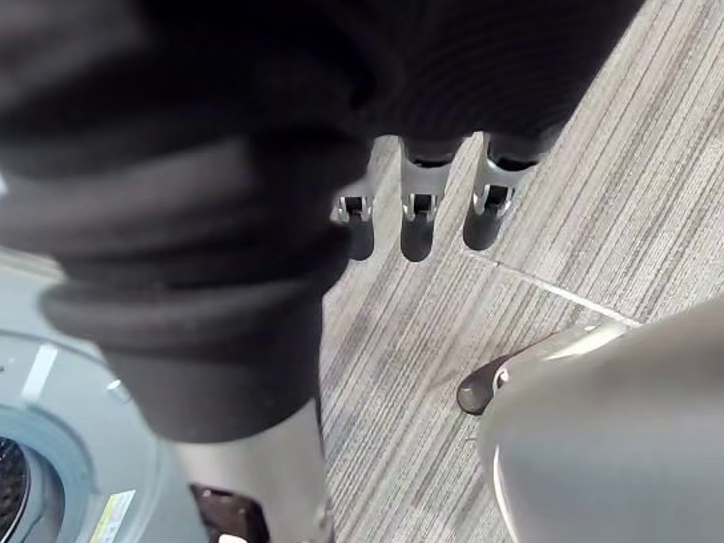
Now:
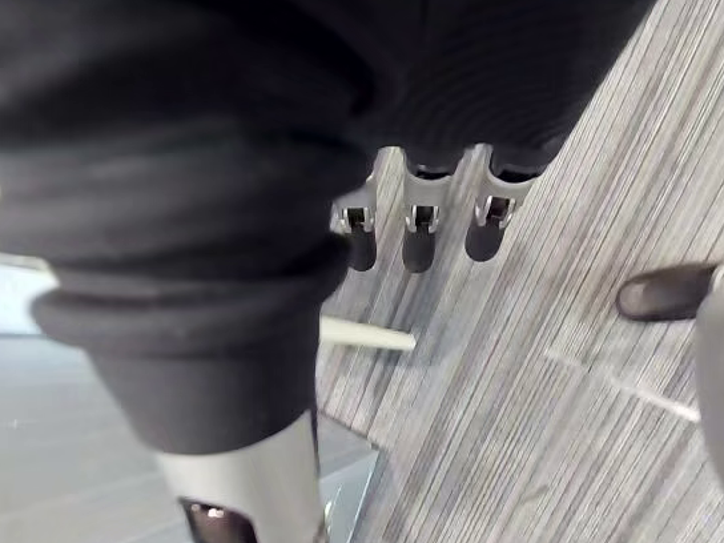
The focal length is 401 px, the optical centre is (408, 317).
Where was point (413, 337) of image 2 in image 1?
hidden
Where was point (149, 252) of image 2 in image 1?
on the gripper
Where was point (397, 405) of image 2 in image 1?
hidden
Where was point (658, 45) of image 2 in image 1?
hidden
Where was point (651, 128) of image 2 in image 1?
hidden
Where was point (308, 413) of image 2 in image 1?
on the gripper
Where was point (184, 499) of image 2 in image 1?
on the gripper
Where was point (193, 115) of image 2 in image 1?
on the gripper
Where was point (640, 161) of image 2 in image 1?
hidden
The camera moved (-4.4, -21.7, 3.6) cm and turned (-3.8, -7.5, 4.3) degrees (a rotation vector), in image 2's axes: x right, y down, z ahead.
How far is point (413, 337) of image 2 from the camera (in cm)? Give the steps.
In image 1: hidden, so can't triangulate
Depth by eye ≈ 63.3 cm
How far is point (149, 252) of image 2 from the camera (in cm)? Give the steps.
In image 1: it moves with the camera, so can't triangulate
Depth by eye ≈ 4.5 cm
